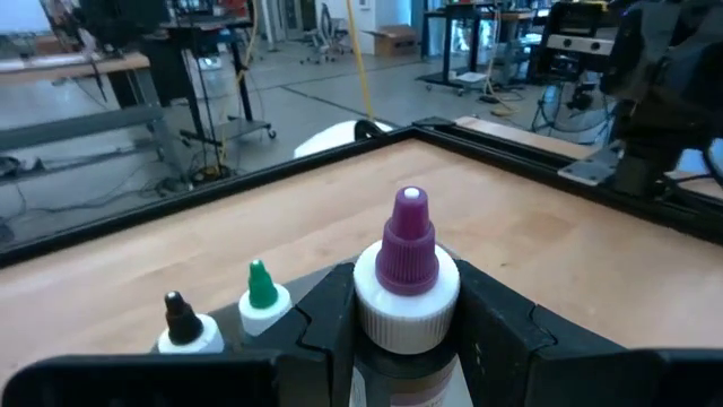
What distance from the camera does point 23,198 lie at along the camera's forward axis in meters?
2.414

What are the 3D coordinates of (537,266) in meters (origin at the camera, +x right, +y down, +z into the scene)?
(0.172, 0.058, 0.363)

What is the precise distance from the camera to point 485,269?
1.190 feet

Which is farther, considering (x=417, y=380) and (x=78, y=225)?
(x=78, y=225)

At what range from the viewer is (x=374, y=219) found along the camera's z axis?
454 millimetres

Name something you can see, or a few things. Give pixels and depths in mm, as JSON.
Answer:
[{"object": "white ribbed cap", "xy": [379, 308], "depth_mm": 88}]

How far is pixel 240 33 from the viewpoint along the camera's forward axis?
10.107 feet

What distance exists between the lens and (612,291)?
1.079 feet

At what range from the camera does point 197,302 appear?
0.338 metres

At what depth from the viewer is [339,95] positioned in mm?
4353

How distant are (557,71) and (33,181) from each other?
136.27 inches

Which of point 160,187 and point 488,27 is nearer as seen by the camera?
point 160,187

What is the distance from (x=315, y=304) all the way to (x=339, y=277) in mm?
17

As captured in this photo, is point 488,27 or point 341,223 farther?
point 488,27

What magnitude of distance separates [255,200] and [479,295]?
1.524ft

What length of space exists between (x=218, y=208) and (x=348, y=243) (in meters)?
0.201

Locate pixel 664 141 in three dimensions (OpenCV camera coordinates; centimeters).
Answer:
(32.7, -7.2, 39.4)

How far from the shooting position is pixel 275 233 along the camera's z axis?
435 millimetres
